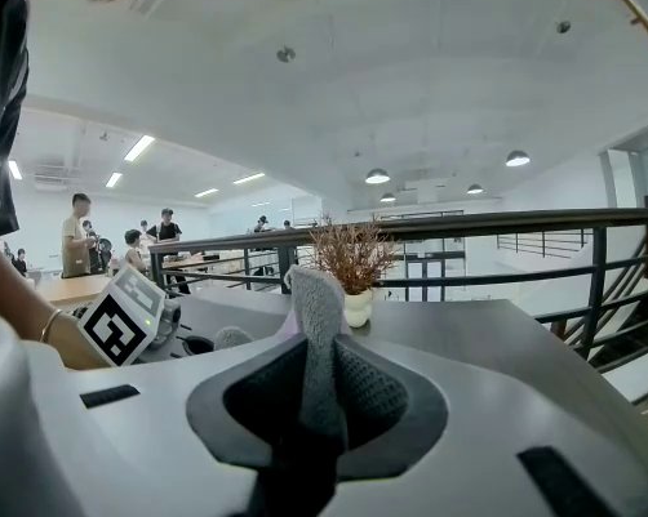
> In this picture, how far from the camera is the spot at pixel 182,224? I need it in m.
~6.199 meters
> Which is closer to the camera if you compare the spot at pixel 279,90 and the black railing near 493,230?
The black railing near 493,230
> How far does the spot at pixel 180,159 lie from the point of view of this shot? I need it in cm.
~408.5 centimeters
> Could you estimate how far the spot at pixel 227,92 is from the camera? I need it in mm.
~1942 millimeters
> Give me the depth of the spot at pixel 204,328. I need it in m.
~0.483 meters
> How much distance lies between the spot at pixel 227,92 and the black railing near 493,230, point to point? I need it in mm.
~3177 millimeters
